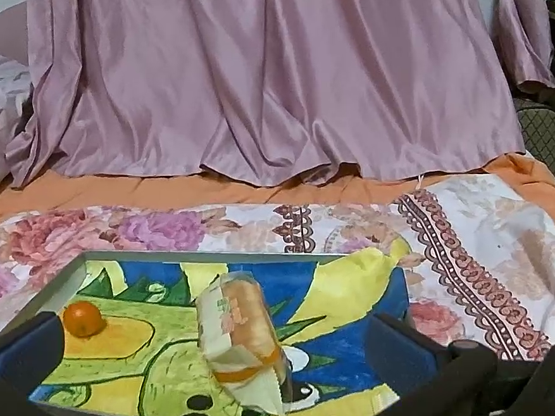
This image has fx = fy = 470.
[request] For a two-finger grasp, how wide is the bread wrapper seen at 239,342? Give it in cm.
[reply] 5 centimeters
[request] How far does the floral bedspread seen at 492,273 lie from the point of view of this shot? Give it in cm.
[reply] 45 centimeters
